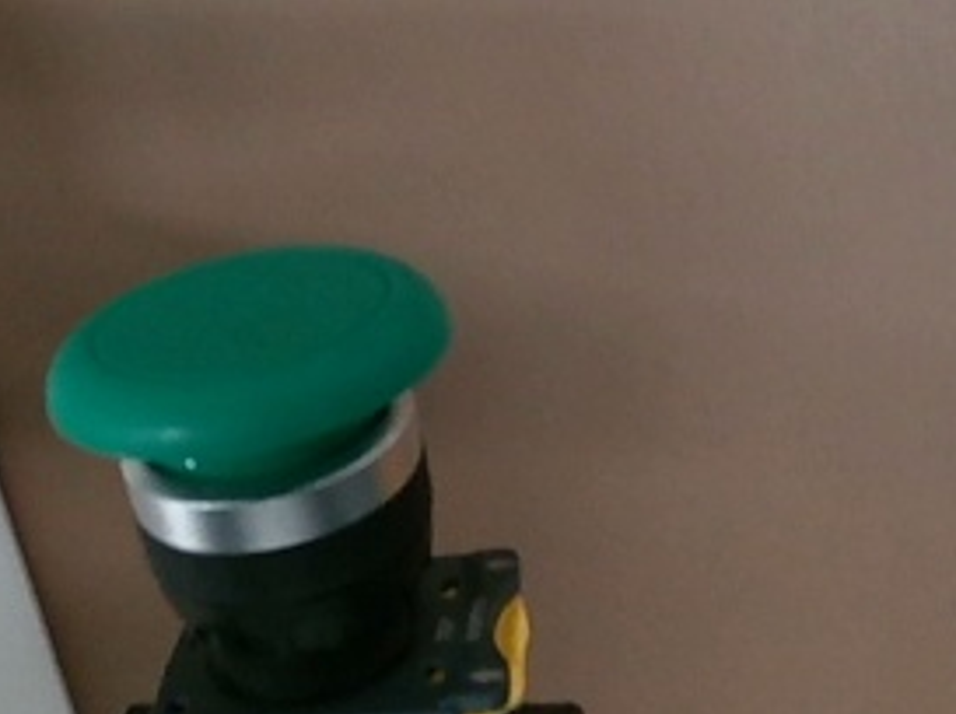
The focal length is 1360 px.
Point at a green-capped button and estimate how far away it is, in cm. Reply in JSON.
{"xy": [239, 372], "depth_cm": 11.8}
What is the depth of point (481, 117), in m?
0.351
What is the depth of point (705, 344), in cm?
35.9
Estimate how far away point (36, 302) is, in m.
0.386
